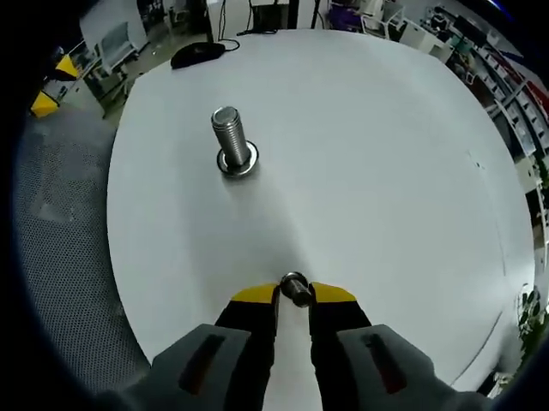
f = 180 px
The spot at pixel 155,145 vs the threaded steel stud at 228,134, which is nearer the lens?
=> threaded steel stud at 228,134
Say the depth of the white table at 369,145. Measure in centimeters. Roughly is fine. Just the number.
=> 18
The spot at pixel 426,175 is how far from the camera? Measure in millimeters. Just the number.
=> 171
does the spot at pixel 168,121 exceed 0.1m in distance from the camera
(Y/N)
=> Y
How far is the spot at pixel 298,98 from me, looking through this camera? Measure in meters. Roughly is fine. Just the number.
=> 0.20
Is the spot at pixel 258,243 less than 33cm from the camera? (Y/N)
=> Y
